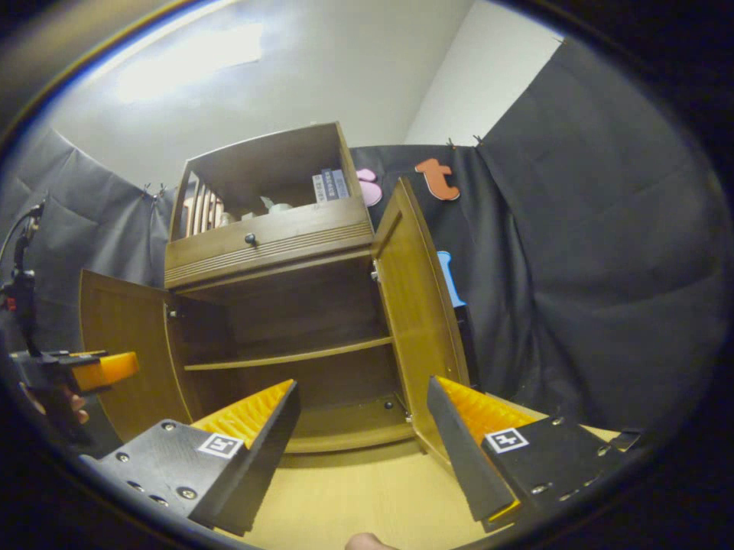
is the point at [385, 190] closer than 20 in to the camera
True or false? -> false
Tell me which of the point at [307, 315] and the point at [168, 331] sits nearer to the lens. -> the point at [168, 331]
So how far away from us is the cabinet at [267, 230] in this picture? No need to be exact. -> about 22 in
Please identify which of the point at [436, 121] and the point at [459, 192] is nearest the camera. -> the point at [459, 192]
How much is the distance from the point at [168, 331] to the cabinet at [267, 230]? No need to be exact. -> about 15 in
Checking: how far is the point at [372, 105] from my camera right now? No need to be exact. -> about 72 in
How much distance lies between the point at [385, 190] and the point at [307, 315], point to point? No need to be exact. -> about 28 in
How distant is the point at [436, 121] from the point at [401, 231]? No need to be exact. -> about 79 in
